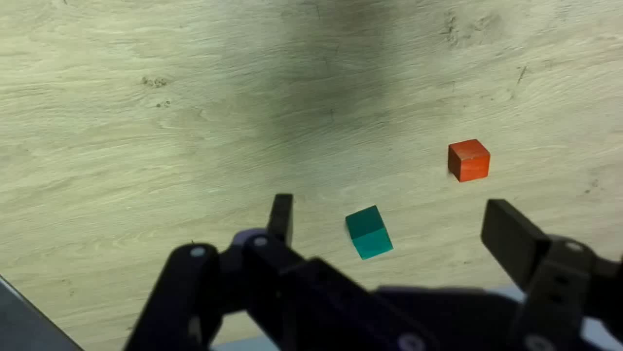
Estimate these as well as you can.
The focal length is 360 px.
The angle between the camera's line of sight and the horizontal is 52°.
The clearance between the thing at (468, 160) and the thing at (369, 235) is 11.5 cm.
